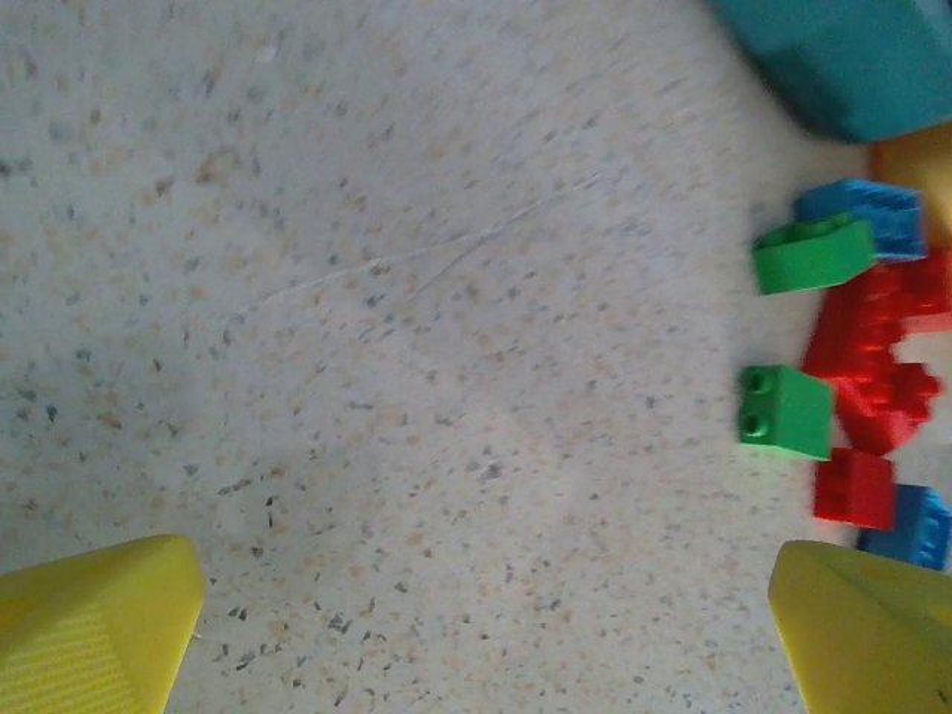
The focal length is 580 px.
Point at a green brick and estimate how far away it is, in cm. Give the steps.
Location: (784, 415)
Edges: (782, 451), (789, 368)
Size in pixels = √((789 - 782)² + (451 - 368)²) = 83 px
Physical size ≈ 3.2 cm
Depth = focal length · physical size / size in pixels = 580 · 3.2 / 83 = 22.4 cm
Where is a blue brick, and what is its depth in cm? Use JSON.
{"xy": [890, 207], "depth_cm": 26.4}
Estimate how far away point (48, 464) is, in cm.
11.2
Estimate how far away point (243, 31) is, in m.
0.14
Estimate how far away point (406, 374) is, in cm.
15.4
